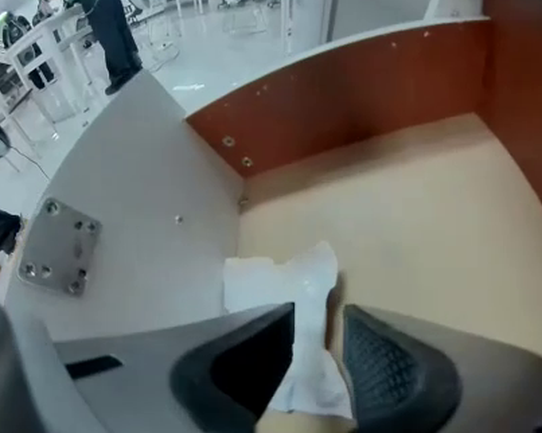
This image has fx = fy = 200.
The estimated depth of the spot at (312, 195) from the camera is 19.2 centimetres.
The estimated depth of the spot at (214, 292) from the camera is 17.1 centimetres.
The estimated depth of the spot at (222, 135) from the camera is 19.5 centimetres.
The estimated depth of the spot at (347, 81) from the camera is 13.6 centimetres.
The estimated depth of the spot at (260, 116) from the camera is 17.5 centimetres.
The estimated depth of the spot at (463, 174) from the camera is 11.9 centimetres.
